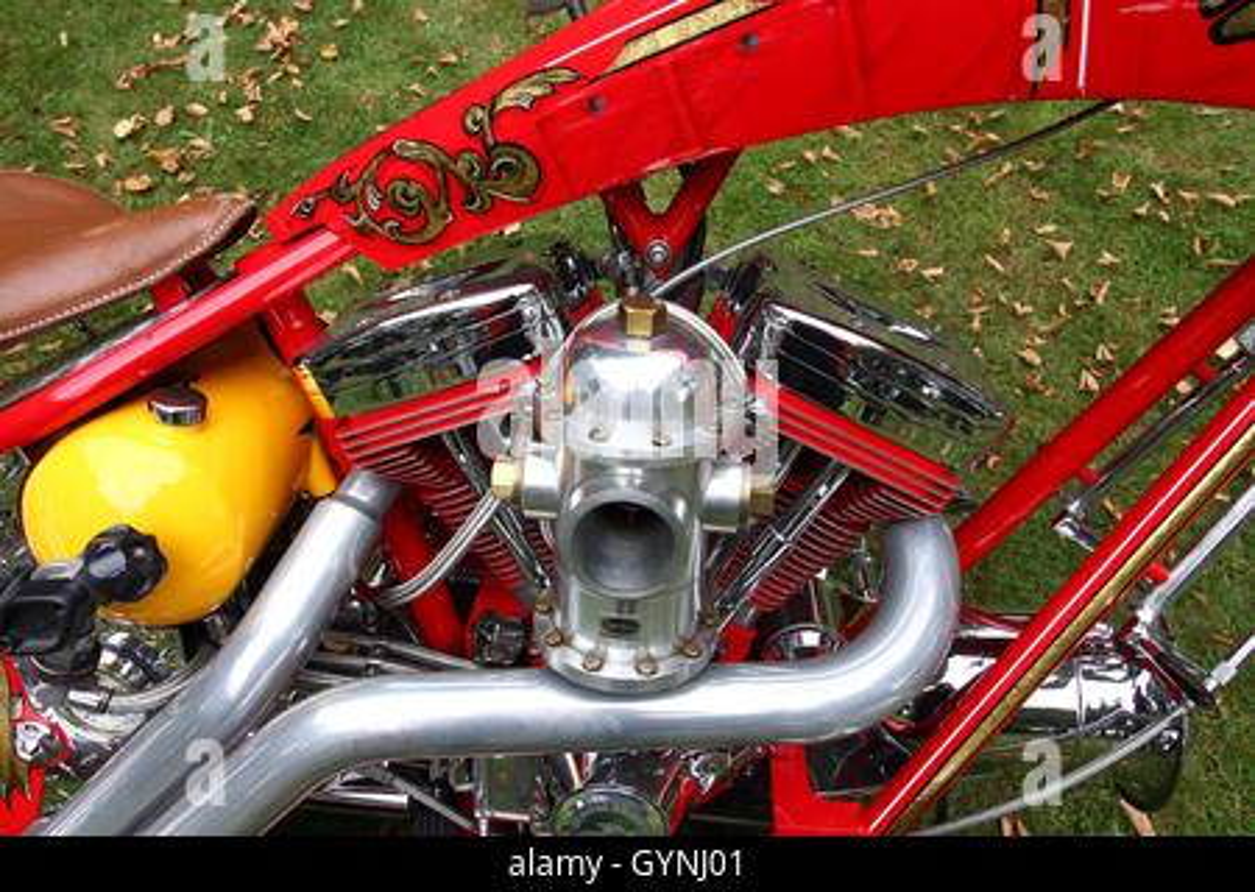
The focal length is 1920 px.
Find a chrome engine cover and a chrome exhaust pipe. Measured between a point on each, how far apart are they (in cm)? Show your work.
Chrome engine cover: pixel (865, 363), depth ≈ 116.0 cm
Chrome exhaust pipe: pixel (601, 714), depth ≈ 117.0 cm
Offset in the image plane ≈ 26.8 cm
Depth offset = 117.0 - 116.0 = 1.0 cm
Distance = √(offset in the image plane² + depth offset²) = √(26.8² + 1.0²) = 26.8 cm
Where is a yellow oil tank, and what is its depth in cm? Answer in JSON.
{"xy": [185, 478], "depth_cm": 121.6}
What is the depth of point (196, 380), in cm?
125.4
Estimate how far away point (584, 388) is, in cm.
108.8
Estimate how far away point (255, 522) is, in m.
1.244
